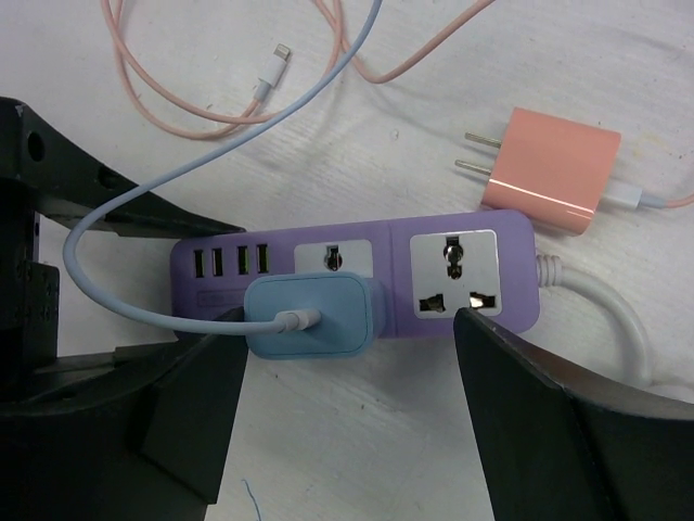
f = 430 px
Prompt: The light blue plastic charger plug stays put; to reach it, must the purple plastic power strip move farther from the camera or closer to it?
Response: closer

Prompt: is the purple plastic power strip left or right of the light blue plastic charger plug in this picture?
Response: left

